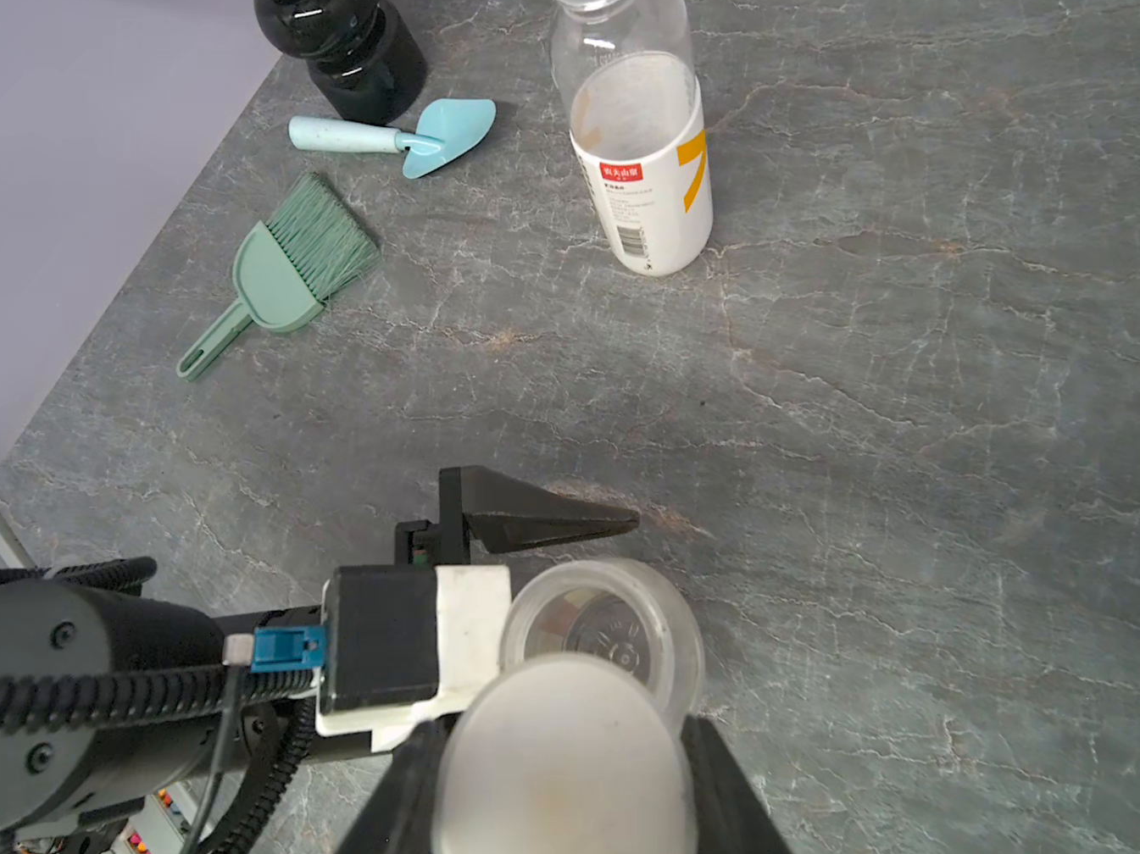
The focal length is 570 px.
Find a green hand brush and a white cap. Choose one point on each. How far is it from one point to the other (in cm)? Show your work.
Green hand brush: pixel (304, 252), depth ≈ 47.1 cm
White cap: pixel (564, 828), depth ≈ 7.9 cm
Offset in the image plane ≈ 28.3 cm
Depth offset = 47.1 − 7.9 = 39.2 cm
Straight-line distance = √(offset in the image plane² + depth offset²) = √(28.3² + 39.2²) = 48.3 cm
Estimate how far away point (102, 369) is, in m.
0.522
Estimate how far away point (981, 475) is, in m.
0.282
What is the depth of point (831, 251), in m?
0.340
